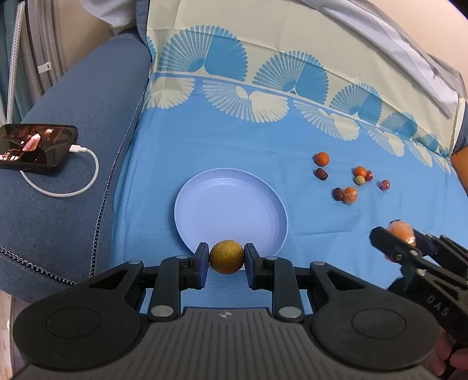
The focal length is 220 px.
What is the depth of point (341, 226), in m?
0.425
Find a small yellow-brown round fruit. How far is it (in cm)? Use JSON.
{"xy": [226, 255], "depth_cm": 13.1}
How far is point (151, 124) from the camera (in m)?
0.482
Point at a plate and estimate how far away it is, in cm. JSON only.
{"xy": [220, 205], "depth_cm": 39.3}
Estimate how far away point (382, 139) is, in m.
0.691
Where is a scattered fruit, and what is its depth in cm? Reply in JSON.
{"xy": [322, 158], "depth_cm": 51.0}
